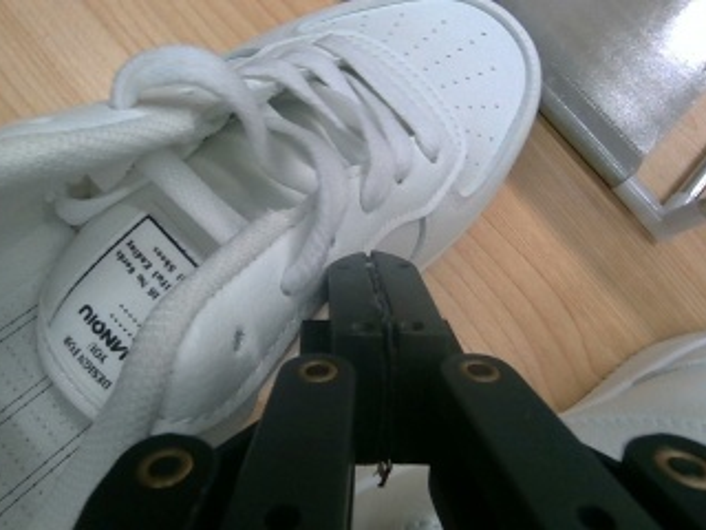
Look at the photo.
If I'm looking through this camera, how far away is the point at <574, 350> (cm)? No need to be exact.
Around 21 centimeters.
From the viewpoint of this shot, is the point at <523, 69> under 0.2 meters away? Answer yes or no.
yes
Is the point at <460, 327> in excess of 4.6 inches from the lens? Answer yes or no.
yes
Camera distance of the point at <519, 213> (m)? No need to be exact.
I'd estimate 0.22 meters.
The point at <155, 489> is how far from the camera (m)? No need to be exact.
0.05 meters.
